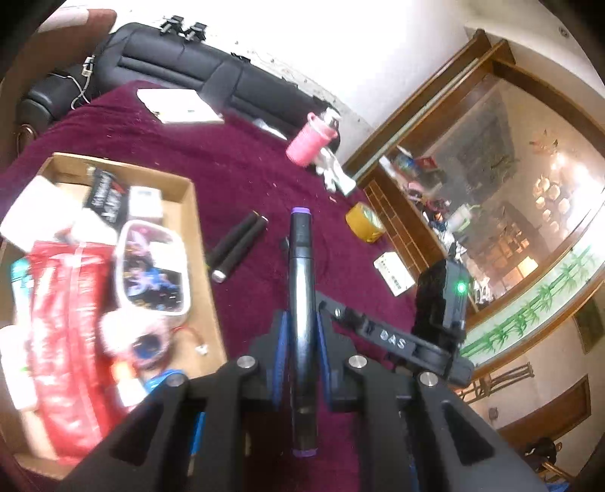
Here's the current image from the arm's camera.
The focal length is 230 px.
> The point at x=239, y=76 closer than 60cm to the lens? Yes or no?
No
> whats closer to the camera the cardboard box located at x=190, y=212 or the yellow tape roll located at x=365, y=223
cardboard box
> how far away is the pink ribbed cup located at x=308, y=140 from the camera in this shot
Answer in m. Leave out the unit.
0.577
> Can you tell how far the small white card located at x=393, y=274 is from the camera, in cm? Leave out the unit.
52.5
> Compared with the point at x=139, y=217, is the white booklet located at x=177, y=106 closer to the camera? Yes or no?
No
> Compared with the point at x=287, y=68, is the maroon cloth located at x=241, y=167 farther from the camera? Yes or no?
No
